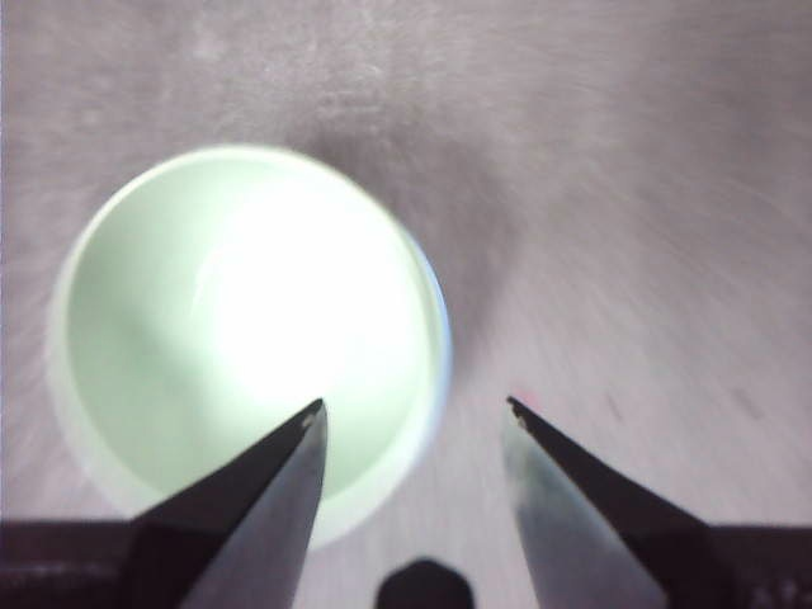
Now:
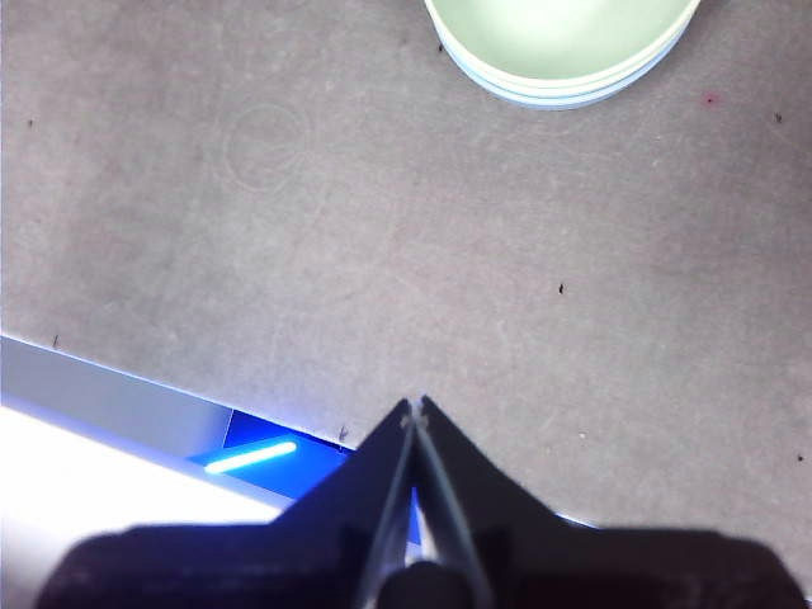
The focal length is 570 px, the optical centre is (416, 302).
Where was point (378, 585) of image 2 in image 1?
on the gripper
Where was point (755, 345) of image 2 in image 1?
out of view
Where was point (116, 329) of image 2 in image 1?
out of view
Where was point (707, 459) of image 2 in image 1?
out of view
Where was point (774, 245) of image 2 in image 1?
hidden
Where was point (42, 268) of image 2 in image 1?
out of view
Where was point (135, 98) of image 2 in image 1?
out of view
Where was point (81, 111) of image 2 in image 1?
out of view
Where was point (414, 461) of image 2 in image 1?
on the gripper
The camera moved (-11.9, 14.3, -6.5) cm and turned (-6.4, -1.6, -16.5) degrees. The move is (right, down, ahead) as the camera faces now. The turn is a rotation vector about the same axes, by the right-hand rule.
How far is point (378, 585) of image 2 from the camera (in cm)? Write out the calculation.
Same point in image 1: it moves with the camera, so can't triangulate
Depth by eye ≈ 8.1 cm
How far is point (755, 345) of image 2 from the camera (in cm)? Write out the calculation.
Same point in image 1: out of view, so can't triangulate
Depth by eye ≈ 31.9 cm
